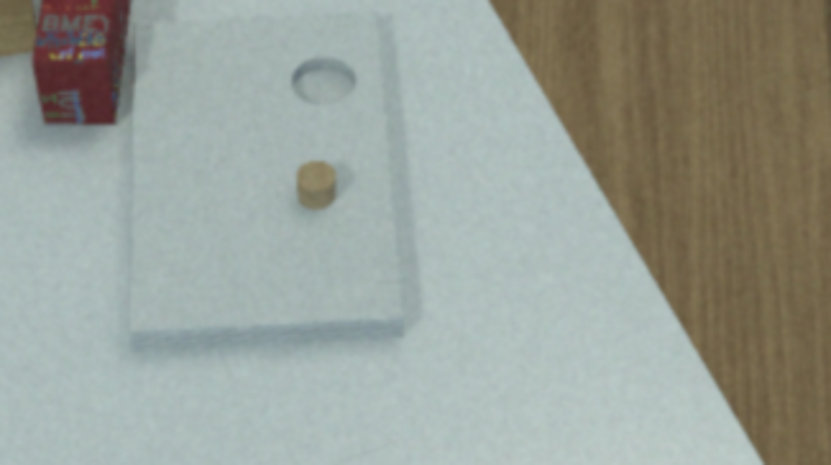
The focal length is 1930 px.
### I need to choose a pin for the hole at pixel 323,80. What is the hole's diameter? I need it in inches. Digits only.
0.7

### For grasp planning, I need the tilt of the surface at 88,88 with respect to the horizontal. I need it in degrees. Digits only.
90

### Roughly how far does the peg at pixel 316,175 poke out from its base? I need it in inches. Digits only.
0.3

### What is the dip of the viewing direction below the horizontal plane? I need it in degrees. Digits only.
51

